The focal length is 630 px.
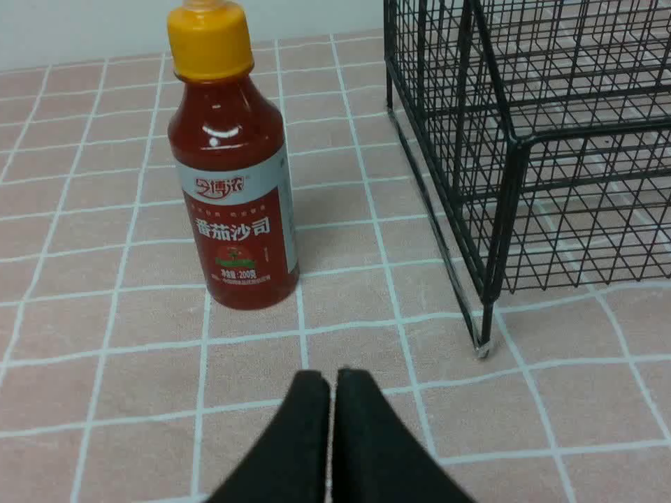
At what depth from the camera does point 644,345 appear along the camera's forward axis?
11.59 inches

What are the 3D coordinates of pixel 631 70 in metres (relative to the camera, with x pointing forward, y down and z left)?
(0.465, -0.131, -0.213)

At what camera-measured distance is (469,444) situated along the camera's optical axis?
0.257 m

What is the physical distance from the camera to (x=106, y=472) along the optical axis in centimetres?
25.1

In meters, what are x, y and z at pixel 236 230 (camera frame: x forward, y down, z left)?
(0.281, -0.010, 0.044)

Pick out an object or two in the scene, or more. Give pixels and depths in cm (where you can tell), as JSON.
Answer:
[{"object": "red bottle", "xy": [232, 188], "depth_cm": 26.7}, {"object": "rack", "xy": [567, 139]}]

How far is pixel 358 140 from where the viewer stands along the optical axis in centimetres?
43.0

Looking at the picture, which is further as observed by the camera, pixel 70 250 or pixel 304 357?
pixel 70 250

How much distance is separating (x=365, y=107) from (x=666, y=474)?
12.04 inches

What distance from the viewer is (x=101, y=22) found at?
0.515 m

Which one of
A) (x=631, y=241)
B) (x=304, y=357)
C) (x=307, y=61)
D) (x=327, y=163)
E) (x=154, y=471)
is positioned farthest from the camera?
(x=307, y=61)

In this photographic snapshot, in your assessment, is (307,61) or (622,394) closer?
(622,394)

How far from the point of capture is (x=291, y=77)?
1.636ft

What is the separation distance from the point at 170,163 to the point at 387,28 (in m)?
0.168

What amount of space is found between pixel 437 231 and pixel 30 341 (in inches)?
8.64

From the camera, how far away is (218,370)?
11.35 inches

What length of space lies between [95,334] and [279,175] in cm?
12.2

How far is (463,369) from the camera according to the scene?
11.23 inches
